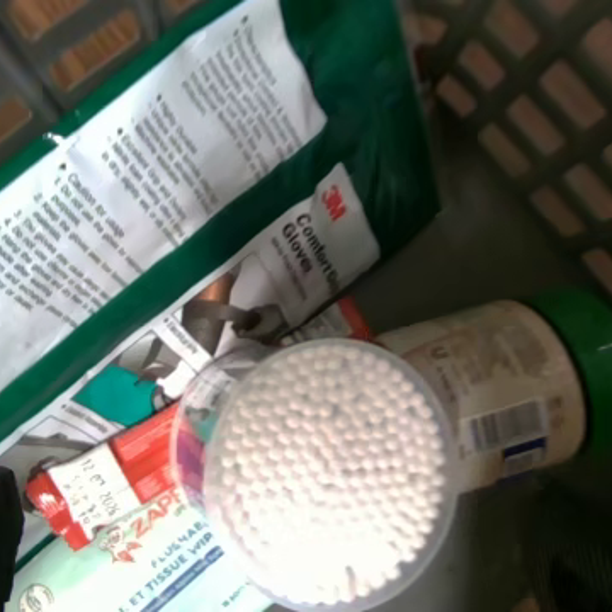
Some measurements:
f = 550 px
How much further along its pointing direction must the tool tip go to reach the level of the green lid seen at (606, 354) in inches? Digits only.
3.9
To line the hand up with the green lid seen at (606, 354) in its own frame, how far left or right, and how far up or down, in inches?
4.9 right, 1.2 down
